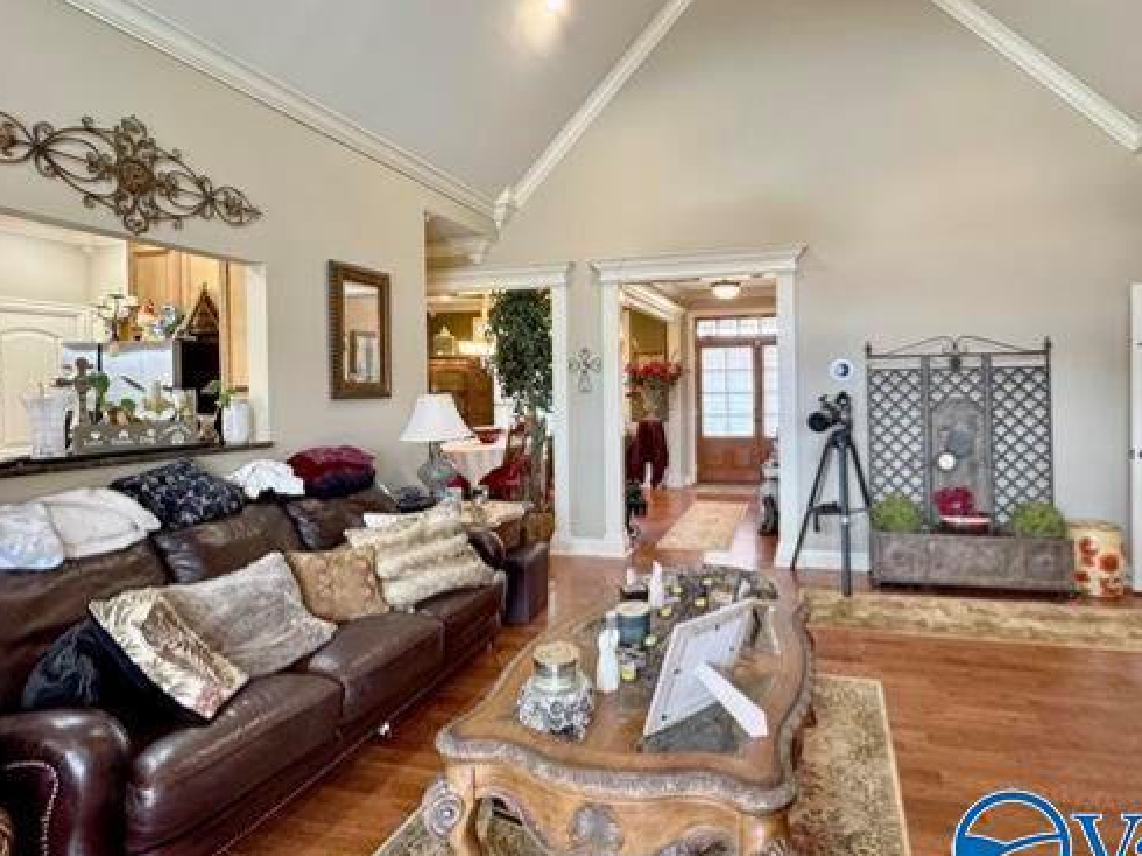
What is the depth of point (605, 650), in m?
1.83
